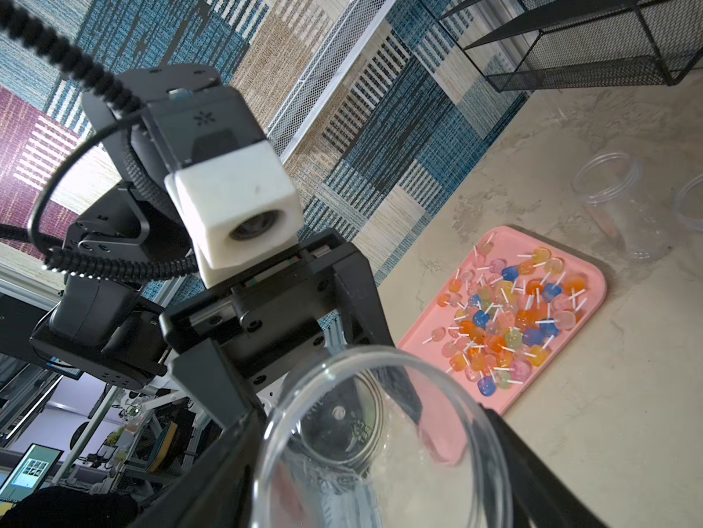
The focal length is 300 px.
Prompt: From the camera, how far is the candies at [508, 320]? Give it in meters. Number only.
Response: 0.402

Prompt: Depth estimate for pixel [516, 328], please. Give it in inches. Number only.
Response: 15.2

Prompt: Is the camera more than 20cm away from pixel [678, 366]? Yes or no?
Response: yes

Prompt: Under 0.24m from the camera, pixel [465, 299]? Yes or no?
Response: no

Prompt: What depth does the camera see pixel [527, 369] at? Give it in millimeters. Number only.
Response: 352

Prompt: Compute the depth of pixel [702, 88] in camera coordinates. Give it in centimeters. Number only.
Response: 34.6

